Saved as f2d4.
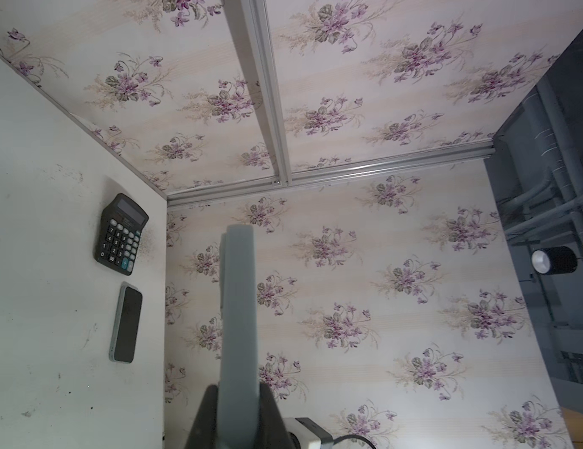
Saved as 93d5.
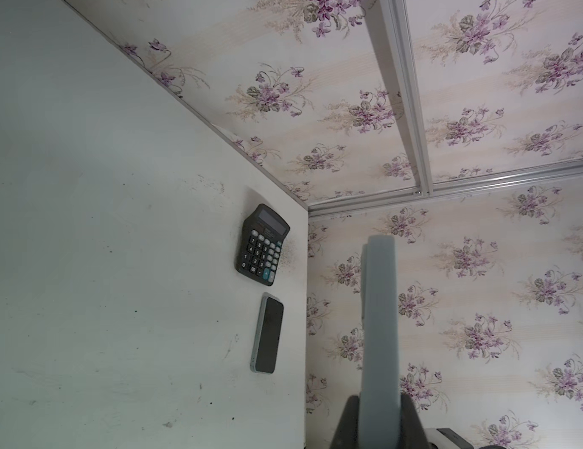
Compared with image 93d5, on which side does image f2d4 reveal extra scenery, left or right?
right

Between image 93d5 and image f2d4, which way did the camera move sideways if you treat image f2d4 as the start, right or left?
left

